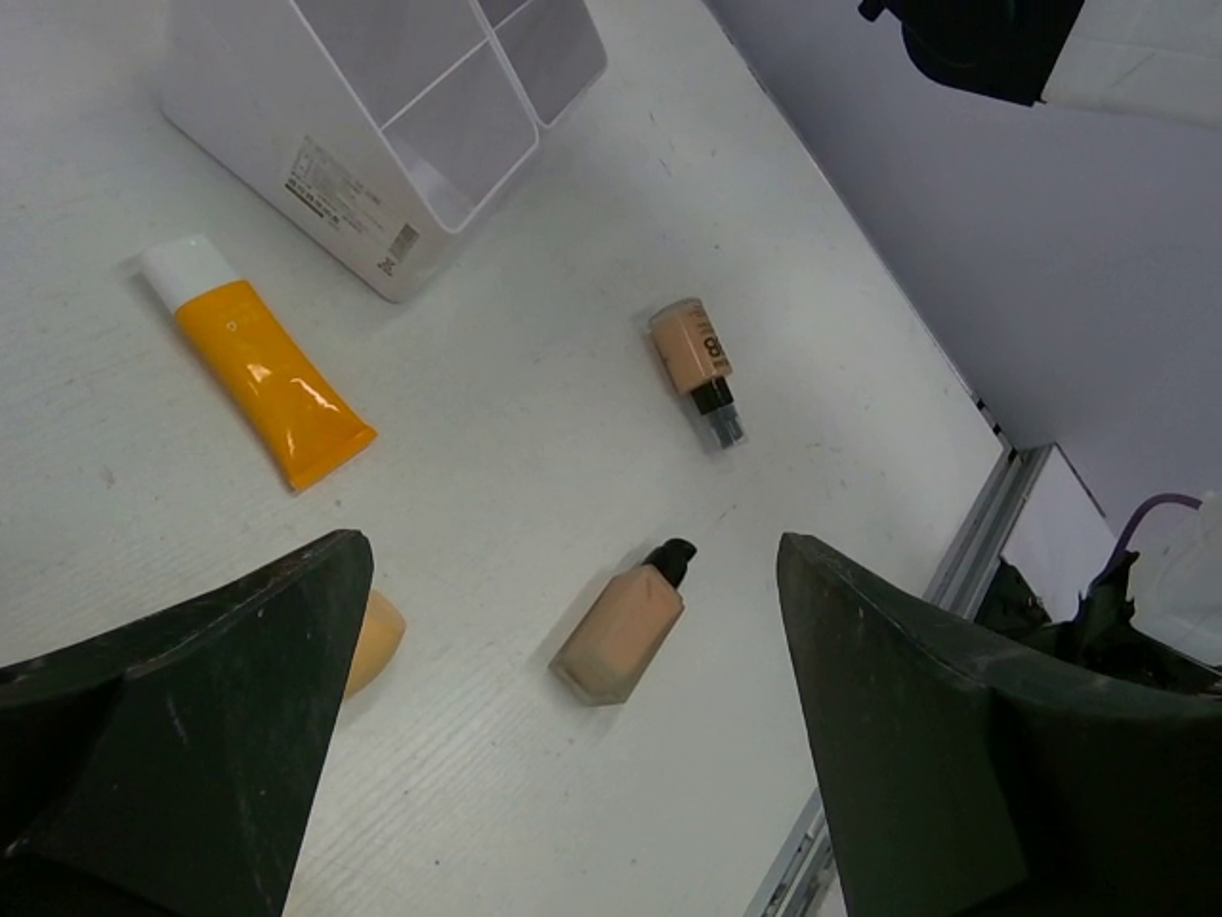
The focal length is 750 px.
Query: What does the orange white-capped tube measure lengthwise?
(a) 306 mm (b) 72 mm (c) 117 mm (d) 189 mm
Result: (c) 117 mm
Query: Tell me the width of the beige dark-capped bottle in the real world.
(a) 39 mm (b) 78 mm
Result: (a) 39 mm
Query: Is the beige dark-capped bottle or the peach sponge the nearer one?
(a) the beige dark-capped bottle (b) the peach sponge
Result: (b) the peach sponge
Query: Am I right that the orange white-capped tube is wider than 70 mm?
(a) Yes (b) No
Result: (b) No
